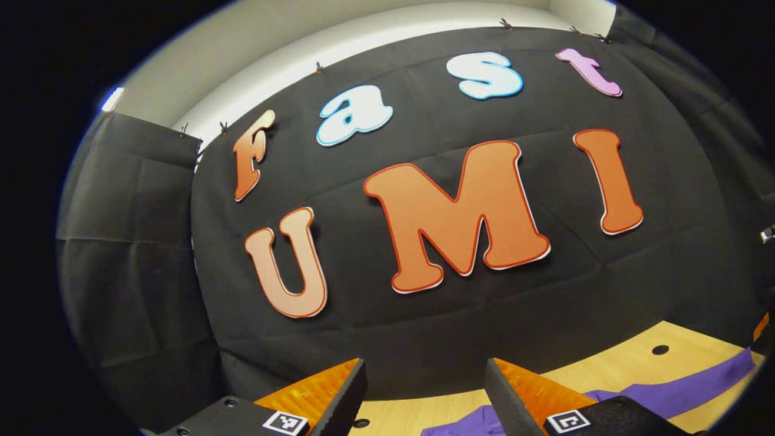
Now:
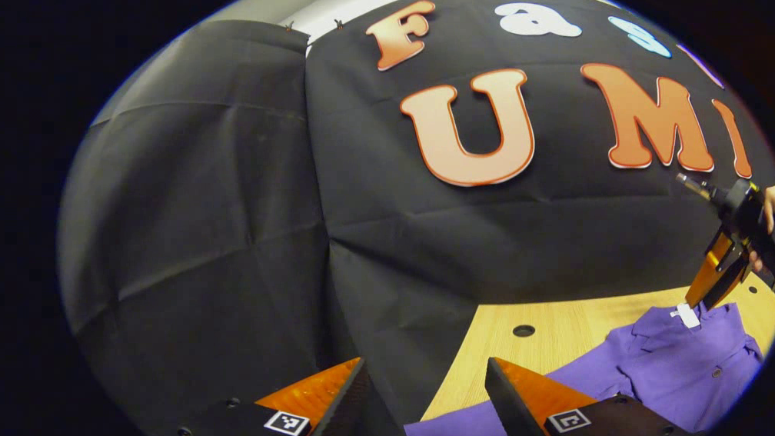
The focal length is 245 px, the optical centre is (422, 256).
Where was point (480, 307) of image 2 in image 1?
hidden
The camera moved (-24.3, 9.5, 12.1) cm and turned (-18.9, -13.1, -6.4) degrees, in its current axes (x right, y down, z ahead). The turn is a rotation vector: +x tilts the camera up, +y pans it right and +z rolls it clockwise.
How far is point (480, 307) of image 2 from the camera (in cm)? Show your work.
In image 1: hidden, so can't triangulate
Depth ≈ 71.9 cm
